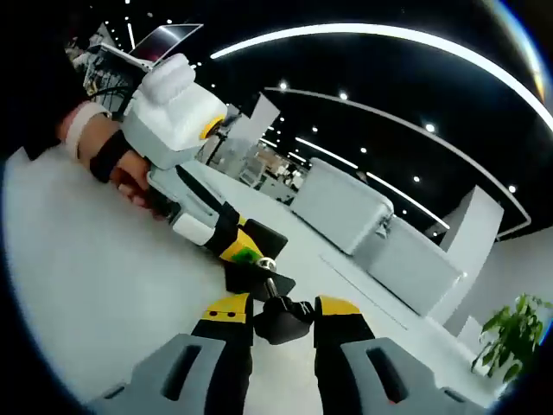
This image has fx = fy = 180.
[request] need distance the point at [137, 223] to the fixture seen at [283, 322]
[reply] 142 mm
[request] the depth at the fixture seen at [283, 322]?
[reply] 84 mm
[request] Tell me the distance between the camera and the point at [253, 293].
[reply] 140 mm
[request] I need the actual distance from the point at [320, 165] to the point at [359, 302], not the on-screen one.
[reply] 627 mm
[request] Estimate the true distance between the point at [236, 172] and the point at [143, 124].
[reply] 3325 mm
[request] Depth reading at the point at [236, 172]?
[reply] 3249 mm
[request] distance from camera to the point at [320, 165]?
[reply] 795 mm
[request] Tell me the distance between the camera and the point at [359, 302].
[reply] 289 mm
